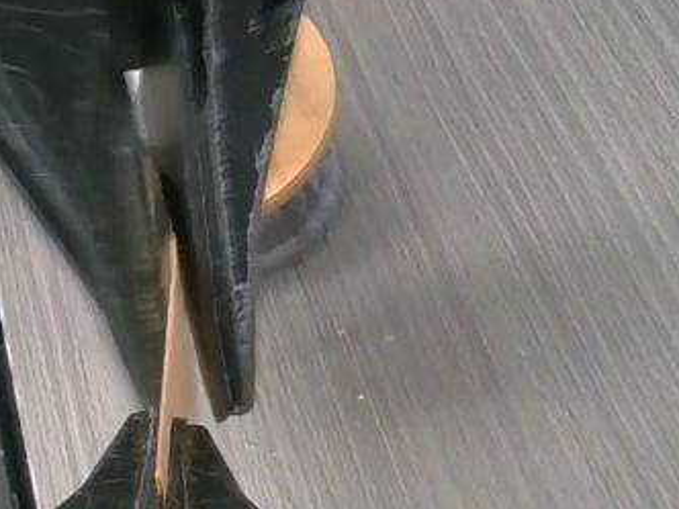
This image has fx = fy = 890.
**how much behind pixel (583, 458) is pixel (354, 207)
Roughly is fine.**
6 centimeters

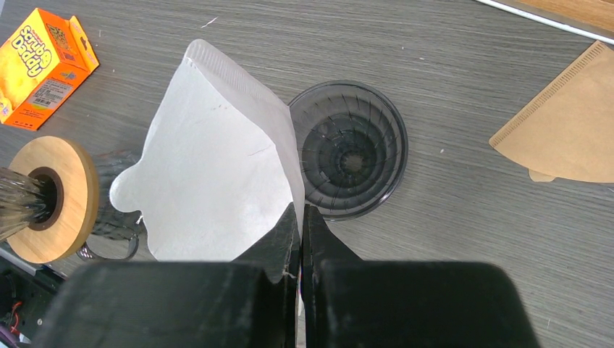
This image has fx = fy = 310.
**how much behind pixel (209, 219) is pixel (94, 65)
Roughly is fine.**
29 centimeters

